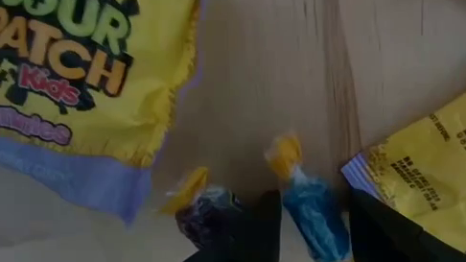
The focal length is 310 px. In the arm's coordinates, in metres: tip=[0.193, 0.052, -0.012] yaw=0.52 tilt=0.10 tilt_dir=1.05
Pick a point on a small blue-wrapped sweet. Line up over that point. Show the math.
Small blue-wrapped sweet: pixel (310, 213)
Going straight down, the gripper lands at: (307, 201)
Gap right in the image ≈ 0.000 m
Gap up in the image ≈ -0.001 m
Image right, in the arm's axes = (cos(yaw), sin(yaw)) = (cos(0.52), sin(0.52)) = (0.868, 0.497)
Image up, in the arm's axes = (-sin(yaw), cos(yaw)) = (-0.497, 0.868)
Move = gap right * image right + gap up * image up = 0.000 * (0.868, 0.497) + (-0.001) * (-0.497, 0.868) = (0.000, -0.001) m
Target = tip + move = (0.193, 0.052) + (0.000, -0.001) = (0.193, 0.051) m
Length of the move = sqrt(0.000^2 + (-0.001)^2) = 0.001 m
Lined up before moving (within 0.02 m)? 0.001 < 0.02, so yes
